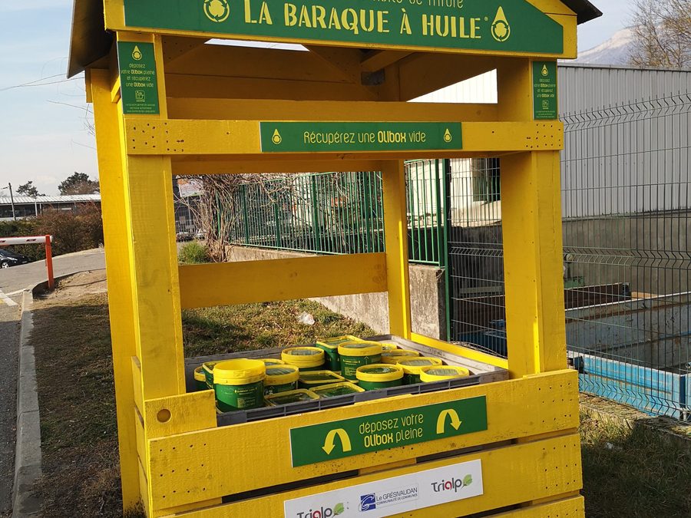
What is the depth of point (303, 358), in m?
3.824
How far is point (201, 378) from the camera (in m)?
3.562
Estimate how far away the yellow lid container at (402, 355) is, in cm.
388.5
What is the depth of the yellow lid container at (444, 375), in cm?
327.9
